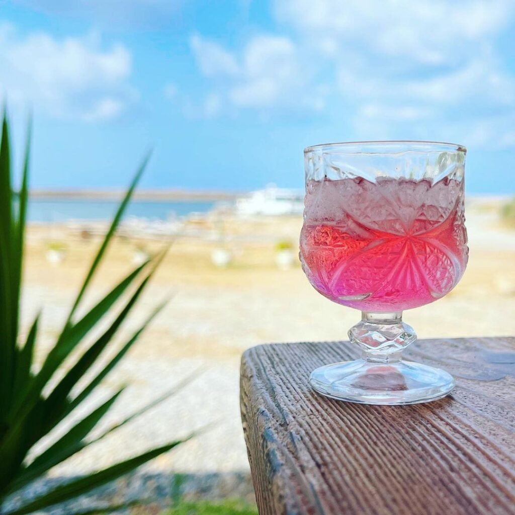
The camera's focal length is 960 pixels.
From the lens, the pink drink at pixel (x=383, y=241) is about 455 mm away.
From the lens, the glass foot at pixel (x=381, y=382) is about 472 mm away.
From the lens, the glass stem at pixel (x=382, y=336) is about 474 mm away.
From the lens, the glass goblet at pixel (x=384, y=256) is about 455 mm away.
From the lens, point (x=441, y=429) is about 419 mm away.
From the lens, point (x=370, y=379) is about 475 mm away.
